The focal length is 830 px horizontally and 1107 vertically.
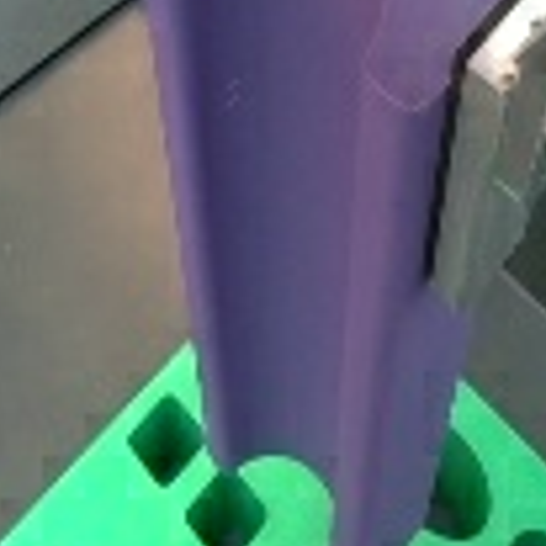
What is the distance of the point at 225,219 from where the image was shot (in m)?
0.165

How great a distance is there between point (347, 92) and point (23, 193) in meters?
0.388

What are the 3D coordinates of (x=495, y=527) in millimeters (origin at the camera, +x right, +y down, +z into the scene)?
(93, 80, 343)

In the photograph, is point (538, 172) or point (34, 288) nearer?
point (538, 172)

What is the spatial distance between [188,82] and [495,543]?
0.816 ft

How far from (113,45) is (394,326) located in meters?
0.452

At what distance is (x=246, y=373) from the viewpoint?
200 millimetres

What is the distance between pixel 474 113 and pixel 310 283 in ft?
0.245

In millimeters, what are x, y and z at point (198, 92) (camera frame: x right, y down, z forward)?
(-13, -23, 144)

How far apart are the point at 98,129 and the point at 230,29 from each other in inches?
15.33

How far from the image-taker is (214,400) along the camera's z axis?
20.5 cm

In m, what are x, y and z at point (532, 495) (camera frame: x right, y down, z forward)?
(0.110, 0.071, 0.348)

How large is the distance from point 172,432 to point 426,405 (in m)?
0.244

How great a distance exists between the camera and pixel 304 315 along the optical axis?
0.599 feet

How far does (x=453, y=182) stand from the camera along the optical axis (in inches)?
4.48

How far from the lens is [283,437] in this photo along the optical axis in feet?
0.723

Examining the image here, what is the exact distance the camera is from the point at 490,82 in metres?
0.101

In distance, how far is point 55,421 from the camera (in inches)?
16.67

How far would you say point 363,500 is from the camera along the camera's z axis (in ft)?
0.547
